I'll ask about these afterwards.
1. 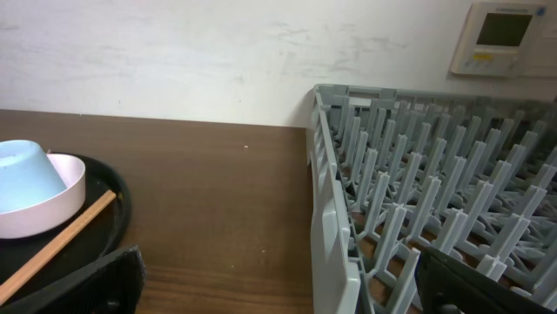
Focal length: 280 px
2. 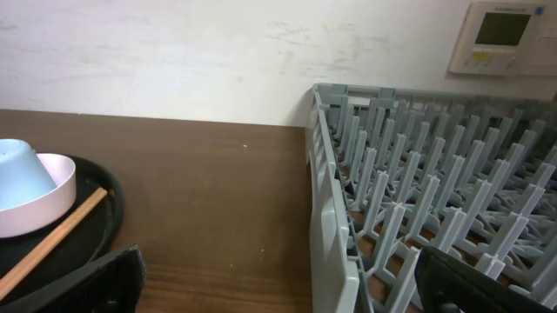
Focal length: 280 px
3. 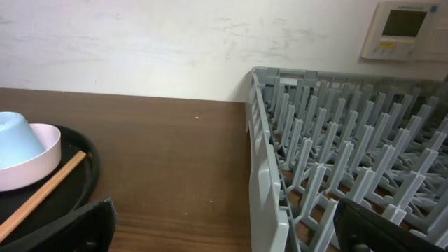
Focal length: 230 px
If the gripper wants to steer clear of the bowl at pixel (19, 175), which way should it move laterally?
right
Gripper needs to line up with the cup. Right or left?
left
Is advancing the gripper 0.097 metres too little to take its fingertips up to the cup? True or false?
true
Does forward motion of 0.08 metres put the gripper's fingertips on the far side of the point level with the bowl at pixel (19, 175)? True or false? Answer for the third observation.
false
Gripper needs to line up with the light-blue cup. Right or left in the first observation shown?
left
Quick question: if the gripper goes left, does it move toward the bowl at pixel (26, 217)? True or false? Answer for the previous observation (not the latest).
true
